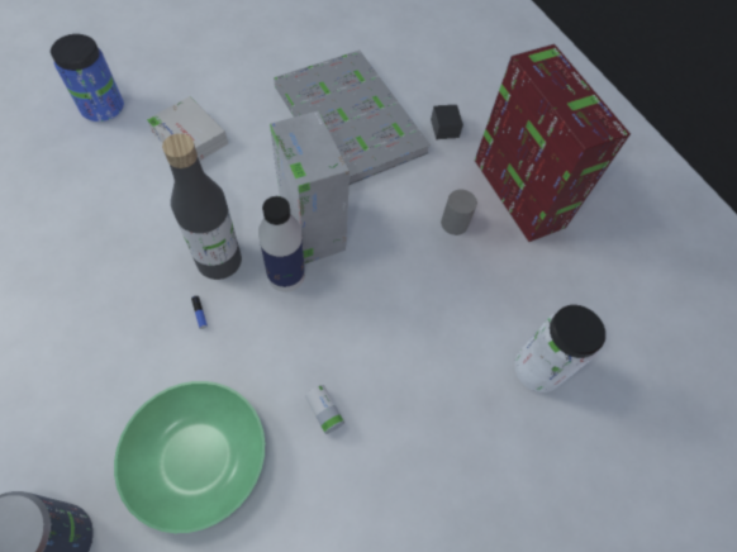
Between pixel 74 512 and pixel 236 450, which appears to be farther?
pixel 236 450

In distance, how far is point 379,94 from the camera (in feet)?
2.896

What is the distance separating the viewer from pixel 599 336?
579 millimetres

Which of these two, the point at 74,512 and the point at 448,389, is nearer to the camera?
the point at 74,512

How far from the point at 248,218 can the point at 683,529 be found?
0.658 metres

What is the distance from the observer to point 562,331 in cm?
57.9

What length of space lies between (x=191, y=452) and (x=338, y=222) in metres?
0.317

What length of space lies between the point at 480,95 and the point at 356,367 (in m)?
0.519

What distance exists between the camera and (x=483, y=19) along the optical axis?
39.96 inches

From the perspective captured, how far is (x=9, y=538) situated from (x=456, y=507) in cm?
43.1

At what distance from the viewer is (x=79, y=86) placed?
778mm

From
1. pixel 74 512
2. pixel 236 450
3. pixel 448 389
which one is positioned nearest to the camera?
pixel 74 512

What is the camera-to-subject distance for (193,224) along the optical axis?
0.618 metres

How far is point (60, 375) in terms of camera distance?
0.666 metres

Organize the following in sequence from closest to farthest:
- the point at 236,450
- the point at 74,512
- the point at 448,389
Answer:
the point at 74,512, the point at 236,450, the point at 448,389

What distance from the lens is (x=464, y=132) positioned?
88.3 cm

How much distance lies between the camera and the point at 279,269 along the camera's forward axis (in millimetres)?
677

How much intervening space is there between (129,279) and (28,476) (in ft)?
0.819

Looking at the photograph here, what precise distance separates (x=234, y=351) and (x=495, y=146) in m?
0.454

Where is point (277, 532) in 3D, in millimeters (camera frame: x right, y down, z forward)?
(-97, 274, 602)

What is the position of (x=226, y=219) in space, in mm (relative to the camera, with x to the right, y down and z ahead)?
(-165, -66, 646)

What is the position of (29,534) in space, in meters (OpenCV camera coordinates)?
(-0.293, 0.224, 0.490)
